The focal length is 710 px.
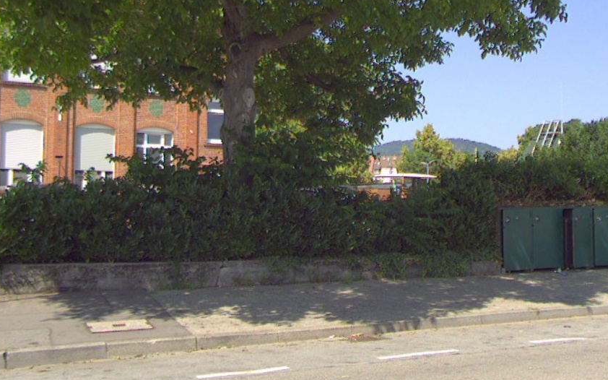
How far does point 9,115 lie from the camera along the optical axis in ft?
95.2

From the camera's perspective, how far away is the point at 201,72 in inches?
519

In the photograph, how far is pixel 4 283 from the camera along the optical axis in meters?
10.1

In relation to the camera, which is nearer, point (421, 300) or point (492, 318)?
point (492, 318)

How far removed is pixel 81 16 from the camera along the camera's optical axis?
9831mm

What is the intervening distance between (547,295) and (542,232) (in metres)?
3.77

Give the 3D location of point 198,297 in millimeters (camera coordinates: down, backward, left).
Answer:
(1498, -10320, 1530)

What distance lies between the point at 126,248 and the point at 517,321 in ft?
18.9

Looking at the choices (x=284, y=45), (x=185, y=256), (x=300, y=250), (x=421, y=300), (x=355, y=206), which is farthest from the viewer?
(x=284, y=45)

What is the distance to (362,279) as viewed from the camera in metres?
11.8

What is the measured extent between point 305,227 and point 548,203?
5.50 meters

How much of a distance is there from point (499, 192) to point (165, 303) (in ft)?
25.8

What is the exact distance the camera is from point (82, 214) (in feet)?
35.0

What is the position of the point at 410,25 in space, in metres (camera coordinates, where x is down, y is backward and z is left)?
(-2.55, -11.45, -1.71)

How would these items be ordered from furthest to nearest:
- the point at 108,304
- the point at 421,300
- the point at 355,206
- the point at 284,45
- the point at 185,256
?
the point at 284,45 → the point at 355,206 → the point at 185,256 → the point at 421,300 → the point at 108,304

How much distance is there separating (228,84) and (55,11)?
3718mm

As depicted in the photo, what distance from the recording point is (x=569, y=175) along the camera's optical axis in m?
15.0

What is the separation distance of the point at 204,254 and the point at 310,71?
581 cm

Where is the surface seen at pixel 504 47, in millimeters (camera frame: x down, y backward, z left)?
(-2900, -15046, -4235)

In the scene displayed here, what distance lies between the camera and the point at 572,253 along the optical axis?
47.5ft

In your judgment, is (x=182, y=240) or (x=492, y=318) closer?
(x=492, y=318)

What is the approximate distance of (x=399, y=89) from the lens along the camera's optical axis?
1508 cm

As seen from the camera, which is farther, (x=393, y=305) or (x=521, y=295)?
(x=521, y=295)
